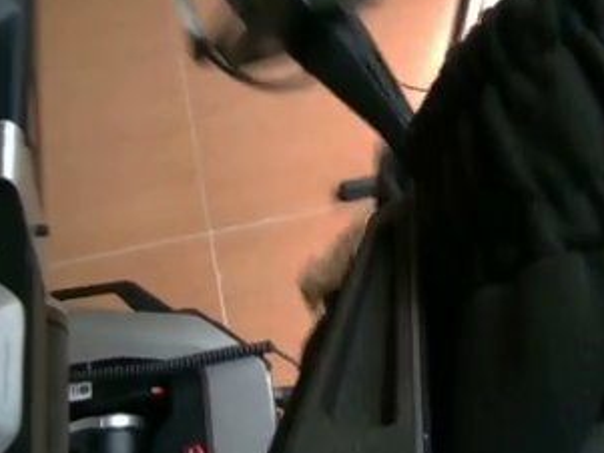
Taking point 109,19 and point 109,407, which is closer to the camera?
point 109,407

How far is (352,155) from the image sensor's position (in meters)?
1.430

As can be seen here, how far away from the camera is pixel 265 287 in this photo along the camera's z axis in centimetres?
131.7

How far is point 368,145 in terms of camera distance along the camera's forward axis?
1442 mm

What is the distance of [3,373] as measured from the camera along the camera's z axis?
459 mm

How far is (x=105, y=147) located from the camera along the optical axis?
1473 mm

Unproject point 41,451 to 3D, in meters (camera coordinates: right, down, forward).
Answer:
(-0.177, 0.157, 0.476)

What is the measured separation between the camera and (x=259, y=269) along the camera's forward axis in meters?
1.335

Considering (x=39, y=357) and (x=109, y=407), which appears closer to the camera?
(x=39, y=357)

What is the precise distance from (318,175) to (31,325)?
96.9 centimetres

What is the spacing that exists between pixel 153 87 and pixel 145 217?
320 millimetres

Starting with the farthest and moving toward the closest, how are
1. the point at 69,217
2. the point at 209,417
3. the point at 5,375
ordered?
1. the point at 69,217
2. the point at 209,417
3. the point at 5,375

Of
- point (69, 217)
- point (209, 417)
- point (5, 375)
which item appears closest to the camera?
point (5, 375)

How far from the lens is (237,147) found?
145.3cm

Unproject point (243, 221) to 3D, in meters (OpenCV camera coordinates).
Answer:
(-0.113, -0.010, 1.381)

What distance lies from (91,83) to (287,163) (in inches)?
18.91

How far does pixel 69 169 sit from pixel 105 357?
1.832 feet

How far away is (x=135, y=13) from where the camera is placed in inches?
63.68

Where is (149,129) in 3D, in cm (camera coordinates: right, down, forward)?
(-32.0, -20.9, 148.4)

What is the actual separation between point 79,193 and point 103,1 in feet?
1.665

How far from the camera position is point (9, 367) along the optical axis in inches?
18.24

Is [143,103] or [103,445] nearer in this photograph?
[103,445]

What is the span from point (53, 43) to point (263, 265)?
74.2cm
